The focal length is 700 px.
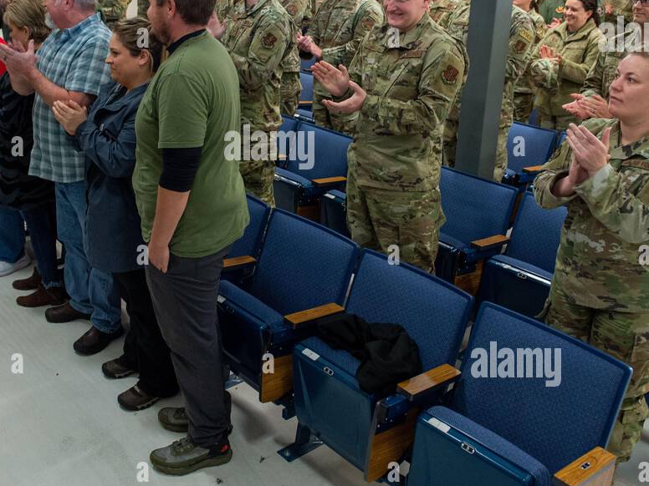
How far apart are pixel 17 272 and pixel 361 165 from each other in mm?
2228

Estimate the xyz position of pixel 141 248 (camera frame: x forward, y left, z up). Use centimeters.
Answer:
(258, 68, -2)

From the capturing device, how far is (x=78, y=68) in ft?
9.29

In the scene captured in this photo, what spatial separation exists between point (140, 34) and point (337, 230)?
1.77 metres

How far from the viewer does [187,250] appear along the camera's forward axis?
221 cm

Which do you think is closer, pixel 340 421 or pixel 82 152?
pixel 340 421

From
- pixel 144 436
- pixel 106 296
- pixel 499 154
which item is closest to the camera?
pixel 144 436

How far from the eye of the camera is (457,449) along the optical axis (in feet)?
6.65

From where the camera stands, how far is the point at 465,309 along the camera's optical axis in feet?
7.69

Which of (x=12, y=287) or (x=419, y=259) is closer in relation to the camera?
(x=419, y=259)

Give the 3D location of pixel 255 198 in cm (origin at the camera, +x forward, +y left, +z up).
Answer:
(319, 32, 21)

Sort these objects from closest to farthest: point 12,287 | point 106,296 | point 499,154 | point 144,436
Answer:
point 144,436 < point 106,296 < point 12,287 < point 499,154

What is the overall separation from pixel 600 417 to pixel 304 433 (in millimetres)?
1082

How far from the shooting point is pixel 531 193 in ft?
11.0

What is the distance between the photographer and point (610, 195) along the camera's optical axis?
7.02 ft

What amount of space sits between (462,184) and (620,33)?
5.80 feet

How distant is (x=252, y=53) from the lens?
3.56 meters

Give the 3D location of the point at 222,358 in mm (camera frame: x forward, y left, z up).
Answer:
(2739, 395, -444)

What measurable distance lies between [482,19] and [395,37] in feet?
2.37

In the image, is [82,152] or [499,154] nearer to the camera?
[82,152]

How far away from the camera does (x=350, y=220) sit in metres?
3.31

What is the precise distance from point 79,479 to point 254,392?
0.83 meters

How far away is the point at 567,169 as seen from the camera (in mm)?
2362
